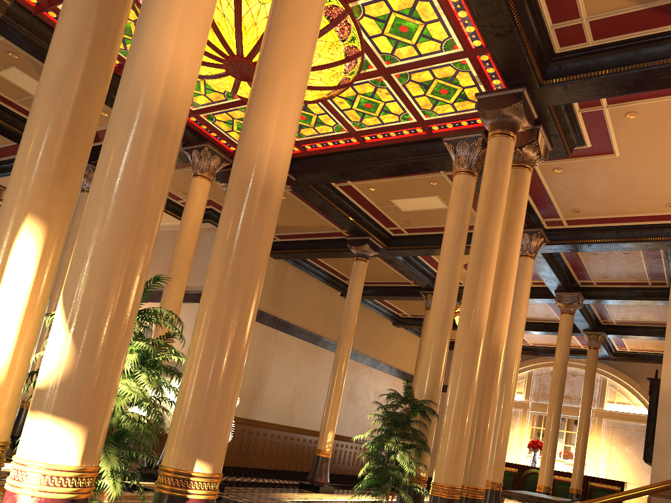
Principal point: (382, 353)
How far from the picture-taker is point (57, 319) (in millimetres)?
2659

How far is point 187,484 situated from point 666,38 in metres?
6.73

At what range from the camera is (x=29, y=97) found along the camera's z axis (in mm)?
10068

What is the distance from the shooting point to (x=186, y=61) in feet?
9.63

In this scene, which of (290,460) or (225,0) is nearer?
(225,0)

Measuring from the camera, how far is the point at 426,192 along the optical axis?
11.2 m

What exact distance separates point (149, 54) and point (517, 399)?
2232 centimetres

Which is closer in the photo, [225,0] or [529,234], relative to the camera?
[225,0]

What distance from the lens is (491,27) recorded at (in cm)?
624

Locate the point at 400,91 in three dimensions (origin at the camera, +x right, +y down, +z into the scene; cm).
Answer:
(23, -371, 808)

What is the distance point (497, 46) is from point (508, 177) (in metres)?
1.51

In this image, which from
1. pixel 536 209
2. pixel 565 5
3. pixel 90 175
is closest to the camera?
pixel 565 5

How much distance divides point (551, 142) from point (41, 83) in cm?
678

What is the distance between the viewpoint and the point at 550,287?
1467 centimetres

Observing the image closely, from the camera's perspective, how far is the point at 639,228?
434 inches

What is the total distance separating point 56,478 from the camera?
2536 mm

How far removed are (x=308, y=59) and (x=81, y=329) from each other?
2.33m

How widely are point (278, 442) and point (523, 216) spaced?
11.4 meters

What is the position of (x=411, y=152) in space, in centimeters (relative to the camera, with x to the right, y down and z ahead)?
(46, -333, 944)

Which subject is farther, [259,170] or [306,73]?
[306,73]

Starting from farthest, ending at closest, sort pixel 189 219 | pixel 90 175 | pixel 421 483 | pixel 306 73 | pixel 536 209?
pixel 90 175 > pixel 536 209 > pixel 189 219 > pixel 421 483 > pixel 306 73

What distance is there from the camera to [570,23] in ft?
20.9

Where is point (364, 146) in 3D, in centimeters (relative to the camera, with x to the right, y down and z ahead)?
(-32, -352, 969)
